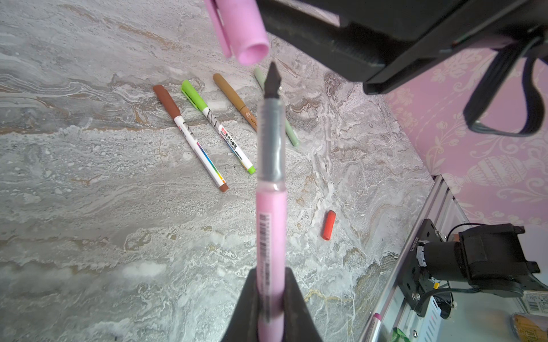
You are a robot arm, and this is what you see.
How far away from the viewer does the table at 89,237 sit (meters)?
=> about 0.165 m
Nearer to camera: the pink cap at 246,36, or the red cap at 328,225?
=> the pink cap
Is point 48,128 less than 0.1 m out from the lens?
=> no
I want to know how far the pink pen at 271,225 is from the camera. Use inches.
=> about 2.6 in
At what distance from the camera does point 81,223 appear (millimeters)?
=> about 165 mm
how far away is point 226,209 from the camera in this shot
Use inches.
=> about 9.1 in
